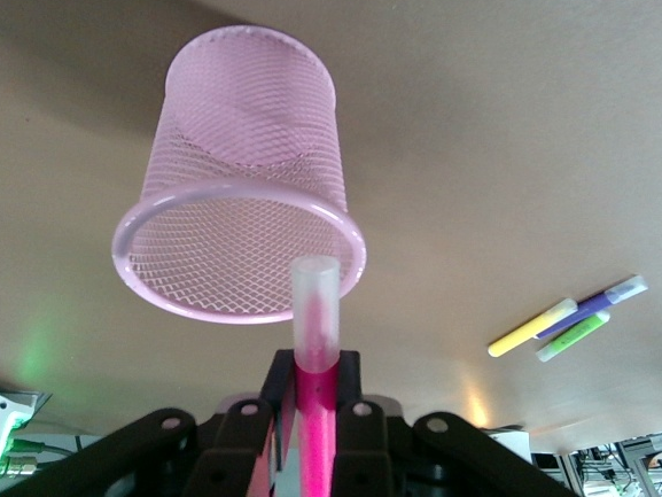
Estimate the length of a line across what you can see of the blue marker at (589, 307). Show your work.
Physical span ~ 10.0 cm
Opposite edges: (553, 325), (644, 281)
Span in the image = sqrt((644 - 553)**2 + (325 - 281)**2) = 101 px
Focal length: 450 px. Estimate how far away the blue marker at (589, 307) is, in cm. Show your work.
Depth = focal length * physical span / span in the image = 450 * 10.0 / 101 = 44.6 cm
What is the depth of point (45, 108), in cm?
21.1
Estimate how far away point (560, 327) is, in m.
0.486
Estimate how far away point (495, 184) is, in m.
0.294
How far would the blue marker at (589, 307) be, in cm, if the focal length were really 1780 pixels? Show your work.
Depth = focal length * physical span / span in the image = 1780 * 10.0 / 101 = 176.2 cm
